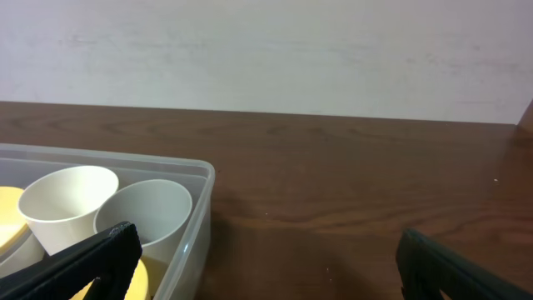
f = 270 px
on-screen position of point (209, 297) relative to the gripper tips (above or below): below
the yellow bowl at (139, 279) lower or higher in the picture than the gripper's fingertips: lower
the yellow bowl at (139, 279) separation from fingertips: 12.0 cm
